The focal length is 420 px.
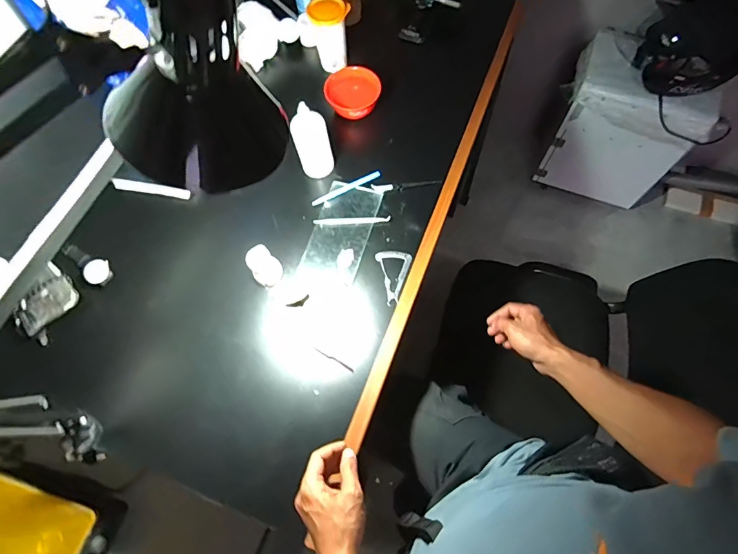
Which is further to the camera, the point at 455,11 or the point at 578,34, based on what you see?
the point at 578,34

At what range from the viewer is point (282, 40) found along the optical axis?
36.78 inches

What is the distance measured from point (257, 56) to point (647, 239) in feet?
4.888

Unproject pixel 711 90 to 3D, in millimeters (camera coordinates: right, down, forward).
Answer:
(978, -532, 1137)

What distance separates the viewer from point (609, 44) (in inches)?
47.37

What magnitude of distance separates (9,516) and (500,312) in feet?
2.641

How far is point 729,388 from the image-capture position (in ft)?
2.528

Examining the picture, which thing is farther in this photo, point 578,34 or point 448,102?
point 578,34

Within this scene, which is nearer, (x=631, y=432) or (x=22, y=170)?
(x=631, y=432)

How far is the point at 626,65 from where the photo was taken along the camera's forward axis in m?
1.197

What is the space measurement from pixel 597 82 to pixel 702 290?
2.659 ft

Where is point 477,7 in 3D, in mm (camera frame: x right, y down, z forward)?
(237, -584, 894)

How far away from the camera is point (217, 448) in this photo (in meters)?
0.661

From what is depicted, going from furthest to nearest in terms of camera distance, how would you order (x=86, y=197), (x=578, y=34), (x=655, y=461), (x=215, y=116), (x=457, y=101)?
1. (x=578, y=34)
2. (x=457, y=101)
3. (x=86, y=197)
4. (x=655, y=461)
5. (x=215, y=116)

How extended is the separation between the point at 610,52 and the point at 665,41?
0.140 metres

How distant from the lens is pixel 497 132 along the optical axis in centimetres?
159.3

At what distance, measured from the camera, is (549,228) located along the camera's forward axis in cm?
171.5

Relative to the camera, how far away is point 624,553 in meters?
0.257

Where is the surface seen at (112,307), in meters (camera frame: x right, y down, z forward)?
(-0.440, 0.053, 0.746)

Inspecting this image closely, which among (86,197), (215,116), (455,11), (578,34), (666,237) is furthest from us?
(666,237)

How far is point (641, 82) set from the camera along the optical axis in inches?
46.71

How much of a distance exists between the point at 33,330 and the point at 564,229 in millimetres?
1682

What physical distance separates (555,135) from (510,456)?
122.8 cm
